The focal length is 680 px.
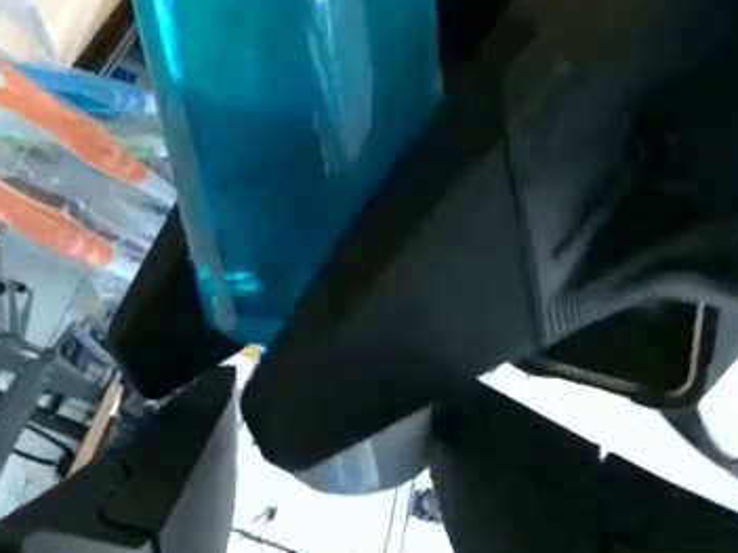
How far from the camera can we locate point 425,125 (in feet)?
0.24

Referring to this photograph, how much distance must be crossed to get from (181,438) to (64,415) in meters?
3.12

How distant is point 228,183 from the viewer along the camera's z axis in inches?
2.94

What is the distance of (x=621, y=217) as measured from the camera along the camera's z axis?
0.300 ft

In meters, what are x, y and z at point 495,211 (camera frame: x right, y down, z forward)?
(0.012, -0.007, 0.071)

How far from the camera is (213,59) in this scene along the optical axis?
70 millimetres

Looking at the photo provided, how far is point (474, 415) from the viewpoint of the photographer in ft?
0.29

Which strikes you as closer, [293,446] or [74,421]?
[293,446]

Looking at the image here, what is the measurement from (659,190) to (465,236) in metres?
0.04

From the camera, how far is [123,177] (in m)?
0.20

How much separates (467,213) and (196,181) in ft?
0.10

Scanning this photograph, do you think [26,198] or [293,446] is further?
[26,198]

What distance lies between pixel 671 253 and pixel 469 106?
0.127 feet

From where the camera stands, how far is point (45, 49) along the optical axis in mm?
193

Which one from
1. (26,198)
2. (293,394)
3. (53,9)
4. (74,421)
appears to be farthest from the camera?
(74,421)

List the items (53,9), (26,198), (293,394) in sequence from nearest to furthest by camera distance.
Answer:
1. (293,394)
2. (26,198)
3. (53,9)

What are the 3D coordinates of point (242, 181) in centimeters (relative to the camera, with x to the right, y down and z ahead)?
(-1.4, -1.1, 7.5)

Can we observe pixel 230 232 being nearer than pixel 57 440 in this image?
Yes

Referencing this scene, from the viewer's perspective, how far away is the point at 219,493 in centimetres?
8.4

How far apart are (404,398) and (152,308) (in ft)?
0.11

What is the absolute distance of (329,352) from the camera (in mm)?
66

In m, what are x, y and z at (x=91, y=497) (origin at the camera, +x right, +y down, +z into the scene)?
(-0.026, 0.021, 0.060)
